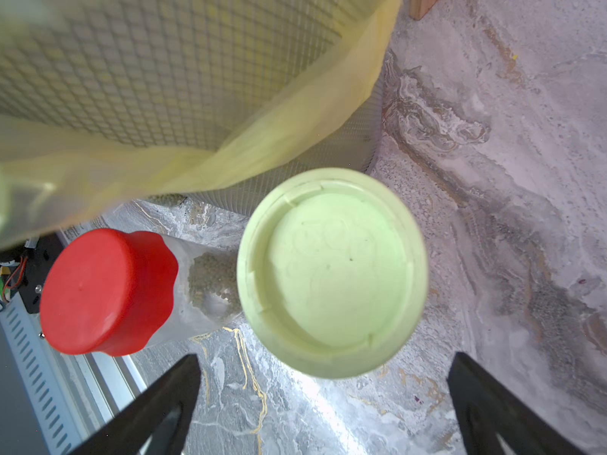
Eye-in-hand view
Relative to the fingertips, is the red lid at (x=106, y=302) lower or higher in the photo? higher
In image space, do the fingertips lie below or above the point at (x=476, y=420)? above
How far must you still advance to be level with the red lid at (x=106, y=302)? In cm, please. 4.0cm
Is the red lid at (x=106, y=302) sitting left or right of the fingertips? left
